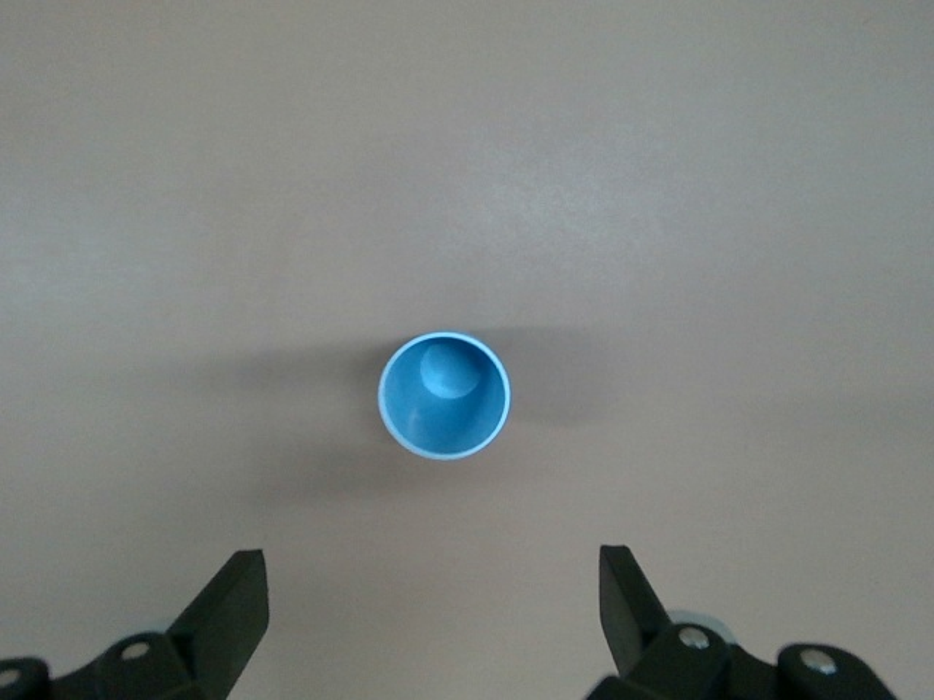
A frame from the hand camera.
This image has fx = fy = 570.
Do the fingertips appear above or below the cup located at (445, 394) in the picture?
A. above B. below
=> B.
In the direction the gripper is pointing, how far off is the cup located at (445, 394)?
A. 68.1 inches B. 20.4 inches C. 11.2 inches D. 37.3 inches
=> C.
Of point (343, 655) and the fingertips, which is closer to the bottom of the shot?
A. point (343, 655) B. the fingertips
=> A.
